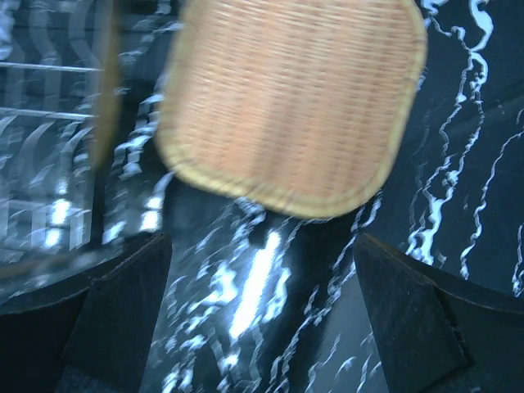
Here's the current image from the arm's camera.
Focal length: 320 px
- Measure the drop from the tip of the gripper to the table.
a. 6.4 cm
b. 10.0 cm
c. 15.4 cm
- c.
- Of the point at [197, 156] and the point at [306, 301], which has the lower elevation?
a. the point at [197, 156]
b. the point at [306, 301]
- b.
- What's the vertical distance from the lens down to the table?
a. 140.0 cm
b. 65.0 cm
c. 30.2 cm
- c.
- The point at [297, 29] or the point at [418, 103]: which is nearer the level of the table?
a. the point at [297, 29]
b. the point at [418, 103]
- b.
